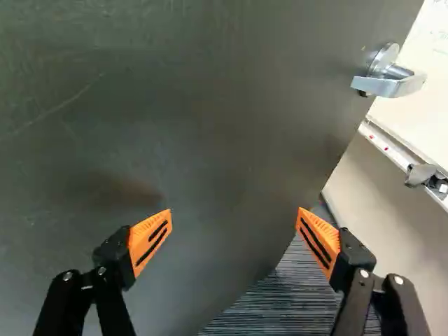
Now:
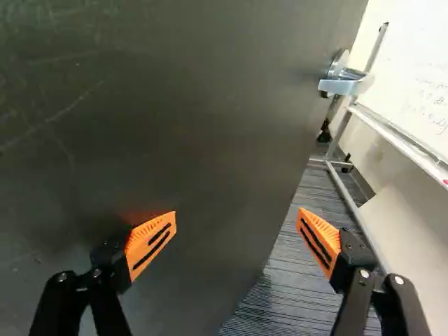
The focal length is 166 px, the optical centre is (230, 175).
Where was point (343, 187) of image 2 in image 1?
hidden
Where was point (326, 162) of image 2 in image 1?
hidden
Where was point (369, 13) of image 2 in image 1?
out of view
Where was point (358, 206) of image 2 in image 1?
hidden
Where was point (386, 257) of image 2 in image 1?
[337, 208]
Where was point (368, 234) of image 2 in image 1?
[324, 192]
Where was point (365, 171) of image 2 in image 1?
hidden
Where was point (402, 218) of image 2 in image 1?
[348, 175]
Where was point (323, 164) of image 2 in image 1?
hidden
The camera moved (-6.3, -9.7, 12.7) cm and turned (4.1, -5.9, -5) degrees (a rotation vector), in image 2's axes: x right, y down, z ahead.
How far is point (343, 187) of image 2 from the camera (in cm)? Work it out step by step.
In image 1: hidden, so can't triangulate
Depth by eye ~ 142.2 cm
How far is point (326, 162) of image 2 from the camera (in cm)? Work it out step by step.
In image 1: hidden, so can't triangulate
Depth by eye ~ 174.5 cm
